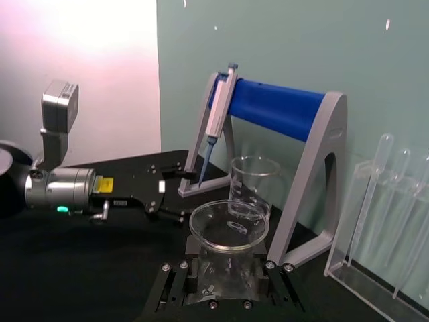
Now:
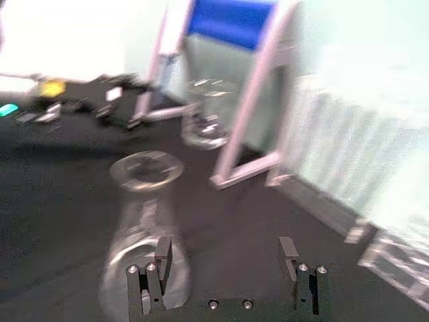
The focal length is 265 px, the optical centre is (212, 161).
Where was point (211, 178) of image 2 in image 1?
hidden
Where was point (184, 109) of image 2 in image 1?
[225, 179]
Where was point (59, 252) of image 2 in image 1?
out of view
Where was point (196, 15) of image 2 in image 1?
[238, 101]
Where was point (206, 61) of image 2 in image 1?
[246, 136]
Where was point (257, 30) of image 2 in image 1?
[302, 120]
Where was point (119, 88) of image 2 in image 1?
[168, 180]
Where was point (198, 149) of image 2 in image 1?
hidden
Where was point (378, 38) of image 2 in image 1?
out of view
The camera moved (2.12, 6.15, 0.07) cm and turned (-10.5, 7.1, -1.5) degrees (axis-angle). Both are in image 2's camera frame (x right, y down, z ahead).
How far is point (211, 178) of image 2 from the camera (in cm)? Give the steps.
In image 1: hidden, so can't triangulate
Depth ≈ 44.9 cm
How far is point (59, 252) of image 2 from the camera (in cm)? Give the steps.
In image 1: out of view, so can't triangulate
Depth ≈ 28.9 cm
